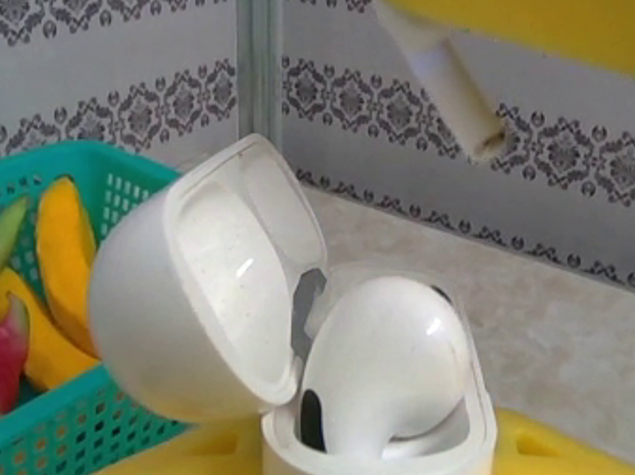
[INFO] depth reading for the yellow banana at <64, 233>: 492 millimetres
